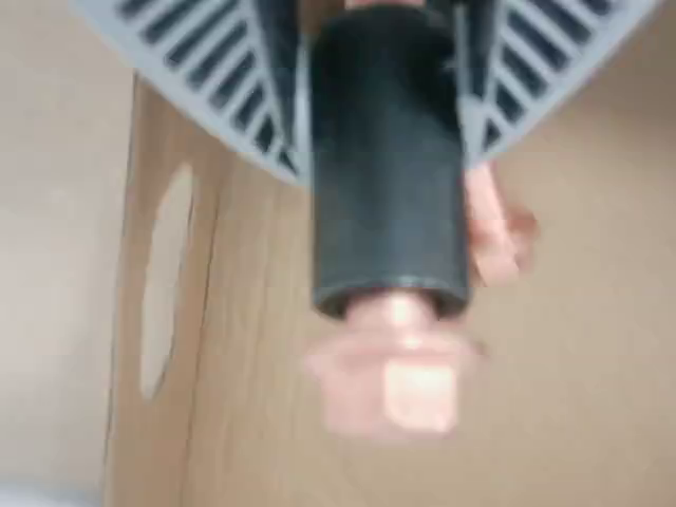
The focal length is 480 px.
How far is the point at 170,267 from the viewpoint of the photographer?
243mm

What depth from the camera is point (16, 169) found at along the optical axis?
26.5 cm

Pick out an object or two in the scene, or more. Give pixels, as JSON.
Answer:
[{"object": "copper bolt", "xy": [396, 386]}, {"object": "black sleeve", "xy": [389, 190]}]

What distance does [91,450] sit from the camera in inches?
8.22
